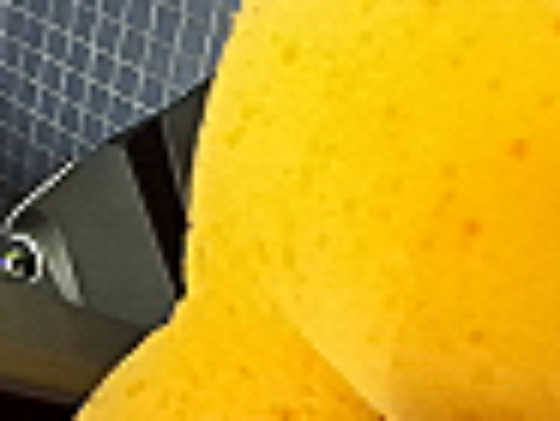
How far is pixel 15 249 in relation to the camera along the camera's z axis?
557mm

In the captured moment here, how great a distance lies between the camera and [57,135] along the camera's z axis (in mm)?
947

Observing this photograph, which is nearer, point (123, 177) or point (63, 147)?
point (123, 177)

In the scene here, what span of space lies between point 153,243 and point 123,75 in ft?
1.471

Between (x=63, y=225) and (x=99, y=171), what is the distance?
0.256 feet

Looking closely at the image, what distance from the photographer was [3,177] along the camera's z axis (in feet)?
3.462

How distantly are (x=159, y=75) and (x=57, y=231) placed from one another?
0.335m

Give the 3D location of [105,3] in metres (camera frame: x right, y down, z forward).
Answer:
(-0.259, -0.313, 0.815)

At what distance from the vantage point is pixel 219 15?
2.342 feet

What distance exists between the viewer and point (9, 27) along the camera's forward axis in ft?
3.085

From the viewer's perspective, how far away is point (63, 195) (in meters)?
0.537

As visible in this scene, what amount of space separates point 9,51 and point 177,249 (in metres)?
0.674

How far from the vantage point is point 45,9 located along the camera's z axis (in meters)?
0.884

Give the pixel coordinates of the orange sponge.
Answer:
(460, 189)

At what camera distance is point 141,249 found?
0.486 m

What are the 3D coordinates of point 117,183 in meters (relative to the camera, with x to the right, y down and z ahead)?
(-0.144, -0.025, 0.493)

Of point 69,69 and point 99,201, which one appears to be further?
point 69,69
